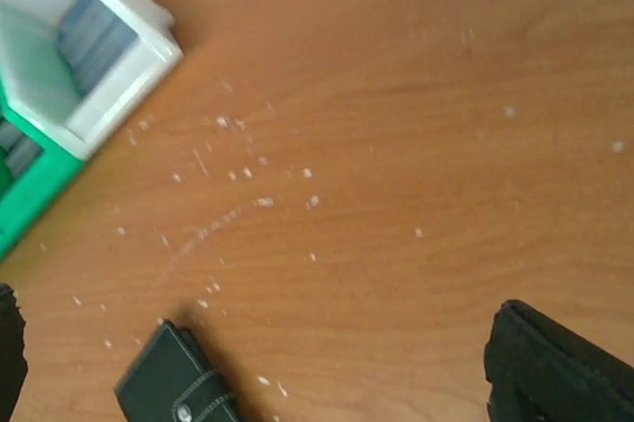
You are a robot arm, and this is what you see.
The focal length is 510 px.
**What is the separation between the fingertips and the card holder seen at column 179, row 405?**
approx. 25.3 centimeters

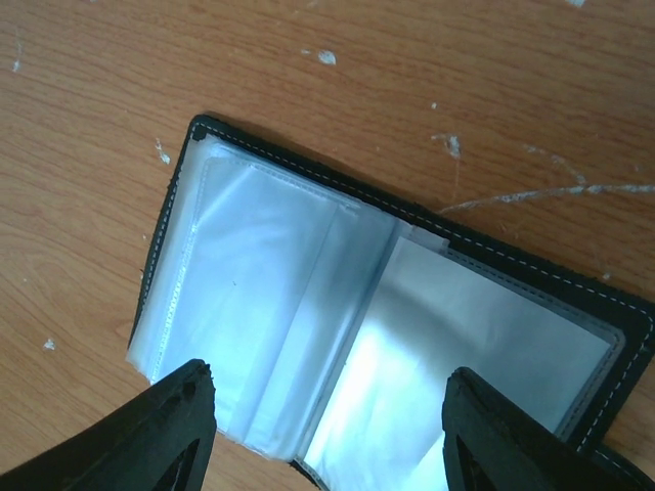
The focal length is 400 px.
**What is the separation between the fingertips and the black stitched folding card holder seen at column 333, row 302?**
approx. 3.3 centimeters

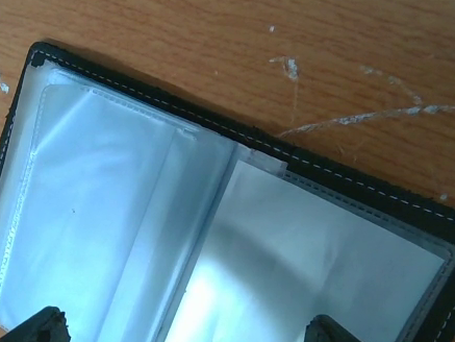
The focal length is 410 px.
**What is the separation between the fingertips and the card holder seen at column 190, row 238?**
approx. 3.5 centimeters

